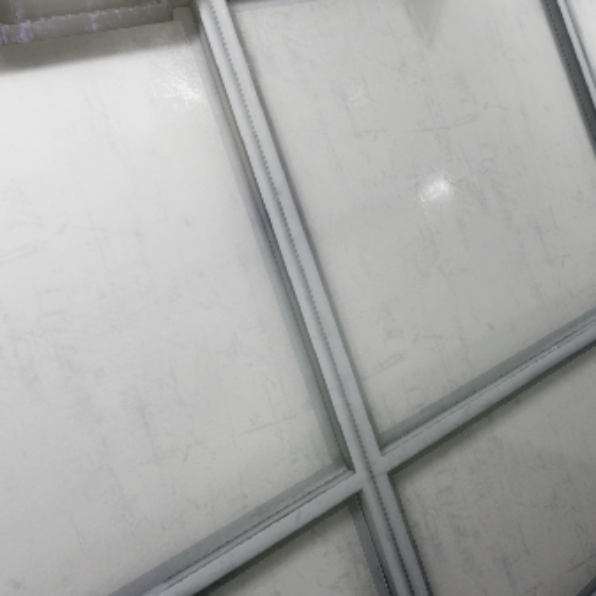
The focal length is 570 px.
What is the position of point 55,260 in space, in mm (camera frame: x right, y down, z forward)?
(-766, -122, 1718)

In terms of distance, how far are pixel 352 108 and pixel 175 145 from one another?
0.80 metres

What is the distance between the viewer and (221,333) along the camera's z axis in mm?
1984

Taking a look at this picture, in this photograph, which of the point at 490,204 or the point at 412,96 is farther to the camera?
the point at 490,204

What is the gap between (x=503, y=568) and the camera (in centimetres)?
255

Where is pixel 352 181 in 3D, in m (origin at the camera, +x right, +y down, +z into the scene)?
(0.21, -0.48, 2.27)

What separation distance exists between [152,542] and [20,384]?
645 mm

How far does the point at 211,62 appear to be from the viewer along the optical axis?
197 cm

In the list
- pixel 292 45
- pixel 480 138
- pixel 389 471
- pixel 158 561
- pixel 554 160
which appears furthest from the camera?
pixel 554 160

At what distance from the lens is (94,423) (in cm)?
177

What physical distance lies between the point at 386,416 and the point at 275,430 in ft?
1.57

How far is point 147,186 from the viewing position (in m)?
1.86

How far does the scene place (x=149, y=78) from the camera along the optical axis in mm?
1872

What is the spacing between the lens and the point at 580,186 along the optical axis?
2.94 metres

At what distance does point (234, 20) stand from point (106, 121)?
664mm

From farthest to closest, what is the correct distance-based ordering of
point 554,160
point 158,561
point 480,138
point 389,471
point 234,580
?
point 554,160
point 480,138
point 389,471
point 234,580
point 158,561

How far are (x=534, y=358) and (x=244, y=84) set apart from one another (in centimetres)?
175

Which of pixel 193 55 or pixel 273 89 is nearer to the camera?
pixel 193 55

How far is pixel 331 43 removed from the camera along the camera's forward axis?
7.38 feet

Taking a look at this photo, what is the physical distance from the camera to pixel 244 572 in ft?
6.58

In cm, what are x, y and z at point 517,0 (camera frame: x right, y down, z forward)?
(111, -152, 280)

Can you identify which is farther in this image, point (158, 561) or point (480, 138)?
point (480, 138)

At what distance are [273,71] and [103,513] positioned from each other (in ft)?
5.40
